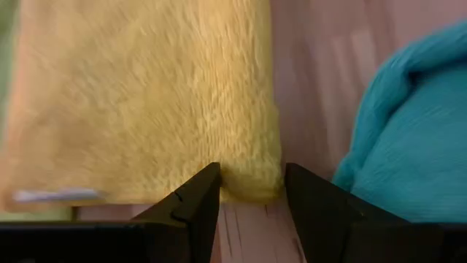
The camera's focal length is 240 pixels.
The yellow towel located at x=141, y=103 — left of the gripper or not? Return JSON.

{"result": true}

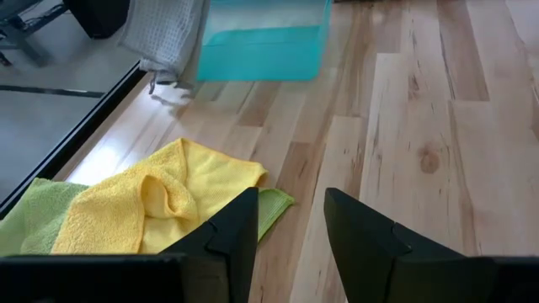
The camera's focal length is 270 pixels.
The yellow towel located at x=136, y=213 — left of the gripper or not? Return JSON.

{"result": true}

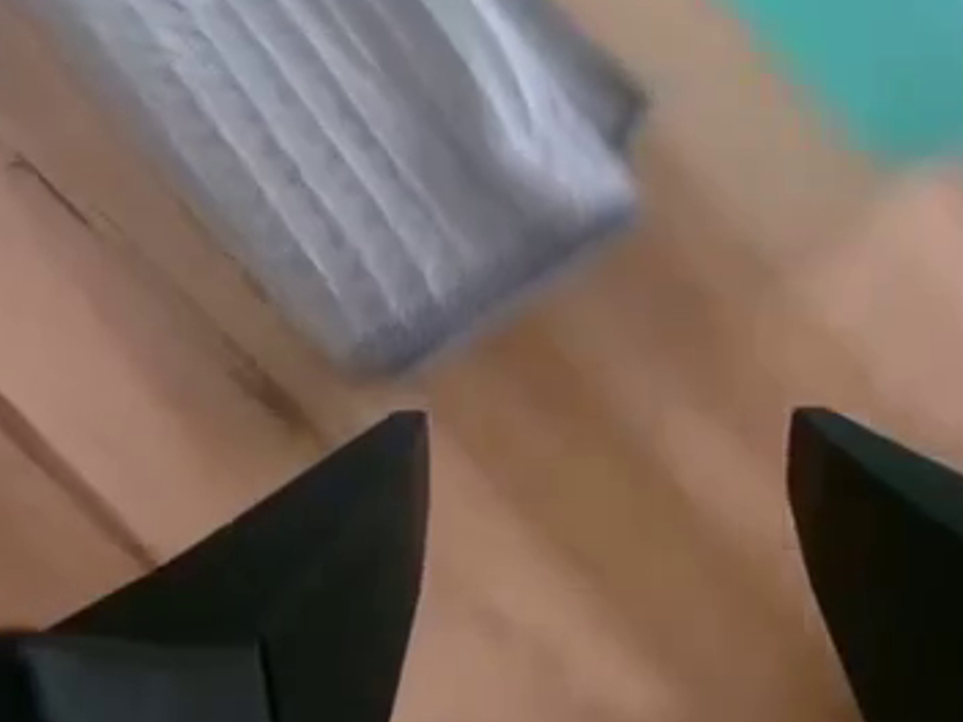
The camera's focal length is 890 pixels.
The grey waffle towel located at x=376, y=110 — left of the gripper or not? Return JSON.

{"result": true}

